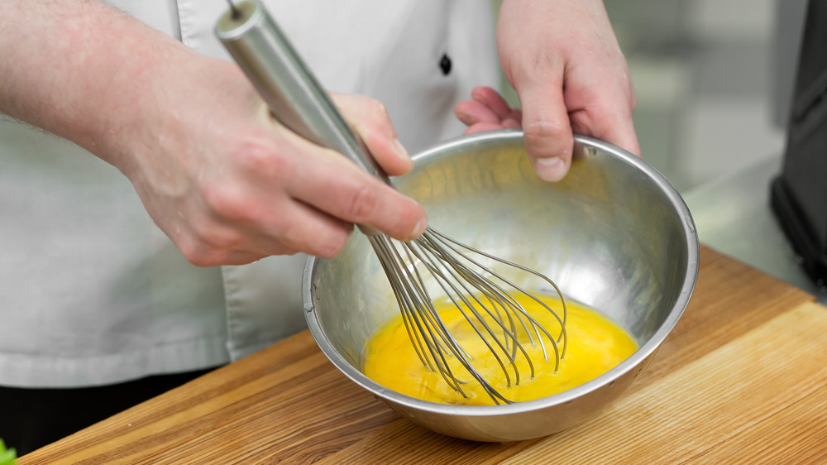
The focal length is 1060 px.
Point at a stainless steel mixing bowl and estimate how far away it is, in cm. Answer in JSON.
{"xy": [535, 230], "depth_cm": 67.5}
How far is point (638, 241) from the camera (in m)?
0.633
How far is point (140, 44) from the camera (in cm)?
52.4
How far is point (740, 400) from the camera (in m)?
0.586
